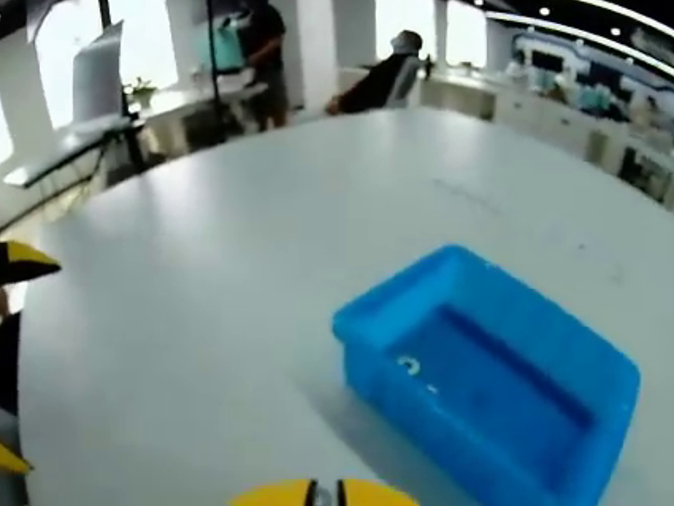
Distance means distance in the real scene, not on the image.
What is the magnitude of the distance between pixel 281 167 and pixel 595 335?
1.614ft

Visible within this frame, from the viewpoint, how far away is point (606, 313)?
0.252 metres

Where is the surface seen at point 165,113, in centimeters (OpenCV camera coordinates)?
(-94.1, -83.5, 161.1)

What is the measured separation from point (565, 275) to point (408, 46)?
1.704 meters

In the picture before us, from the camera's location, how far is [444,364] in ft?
0.697

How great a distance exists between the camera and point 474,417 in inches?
6.97

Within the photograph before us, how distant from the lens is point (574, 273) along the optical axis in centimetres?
30.3

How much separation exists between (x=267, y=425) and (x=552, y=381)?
197 mm

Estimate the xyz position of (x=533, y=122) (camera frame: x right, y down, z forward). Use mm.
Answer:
(1437, -1024, 2044)

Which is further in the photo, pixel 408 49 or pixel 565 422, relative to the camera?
pixel 408 49

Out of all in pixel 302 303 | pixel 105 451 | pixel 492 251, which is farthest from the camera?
pixel 492 251

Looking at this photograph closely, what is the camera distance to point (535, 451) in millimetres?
152

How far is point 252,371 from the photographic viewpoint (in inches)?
8.39

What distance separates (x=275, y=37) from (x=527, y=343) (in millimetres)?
2356

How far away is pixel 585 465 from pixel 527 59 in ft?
18.346

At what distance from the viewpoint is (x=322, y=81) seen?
3.543 metres

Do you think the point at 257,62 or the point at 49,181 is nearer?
the point at 257,62

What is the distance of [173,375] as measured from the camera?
0.209 metres

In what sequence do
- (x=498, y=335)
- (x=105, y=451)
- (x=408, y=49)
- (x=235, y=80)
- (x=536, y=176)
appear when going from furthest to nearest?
(x=235, y=80), (x=408, y=49), (x=536, y=176), (x=498, y=335), (x=105, y=451)

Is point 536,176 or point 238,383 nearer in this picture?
point 238,383

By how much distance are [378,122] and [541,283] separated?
0.632 m

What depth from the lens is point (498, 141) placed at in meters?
0.725

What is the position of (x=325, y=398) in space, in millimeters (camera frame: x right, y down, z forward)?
(-7, 91, 195)
